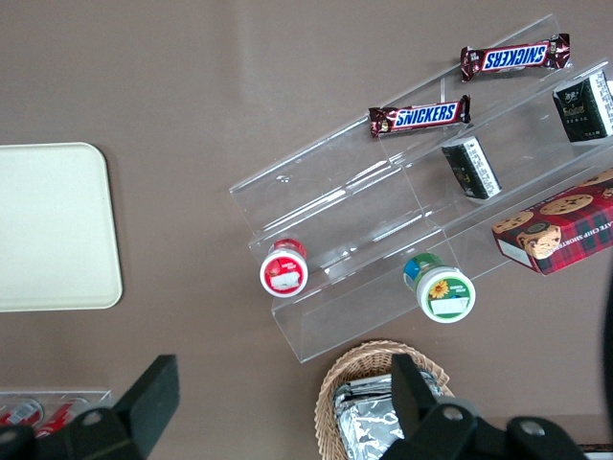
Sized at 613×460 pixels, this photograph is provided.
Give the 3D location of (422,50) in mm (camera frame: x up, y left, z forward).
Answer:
(242, -151, 522)

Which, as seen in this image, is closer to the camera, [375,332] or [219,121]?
[219,121]

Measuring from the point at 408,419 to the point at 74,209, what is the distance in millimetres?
601

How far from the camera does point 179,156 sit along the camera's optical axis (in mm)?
552

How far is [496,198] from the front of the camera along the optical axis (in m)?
0.47

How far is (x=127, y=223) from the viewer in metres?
0.57

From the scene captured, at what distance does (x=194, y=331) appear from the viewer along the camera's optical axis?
0.60 metres

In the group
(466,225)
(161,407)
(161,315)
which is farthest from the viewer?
(161,315)

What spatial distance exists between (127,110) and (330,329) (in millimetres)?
418

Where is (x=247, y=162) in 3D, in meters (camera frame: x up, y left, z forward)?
(0.094, 0.094, 0.551)

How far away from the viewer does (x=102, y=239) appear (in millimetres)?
577

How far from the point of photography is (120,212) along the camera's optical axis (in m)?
0.57

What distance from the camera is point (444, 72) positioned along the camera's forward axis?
0.53 metres

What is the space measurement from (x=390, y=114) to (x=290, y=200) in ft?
0.60

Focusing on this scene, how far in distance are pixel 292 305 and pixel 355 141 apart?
24.9cm

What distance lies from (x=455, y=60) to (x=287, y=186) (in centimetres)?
28.8

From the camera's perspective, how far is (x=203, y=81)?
0.53 meters

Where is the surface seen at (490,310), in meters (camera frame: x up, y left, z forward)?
(-0.129, -0.274, 0.586)

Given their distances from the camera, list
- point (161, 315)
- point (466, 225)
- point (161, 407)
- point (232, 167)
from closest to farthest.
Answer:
point (161, 407) < point (466, 225) < point (232, 167) < point (161, 315)

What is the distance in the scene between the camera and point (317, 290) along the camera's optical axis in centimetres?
53.1

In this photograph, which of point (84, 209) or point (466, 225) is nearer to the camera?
point (466, 225)

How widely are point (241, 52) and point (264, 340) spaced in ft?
1.40

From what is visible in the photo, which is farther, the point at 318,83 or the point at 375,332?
the point at 375,332
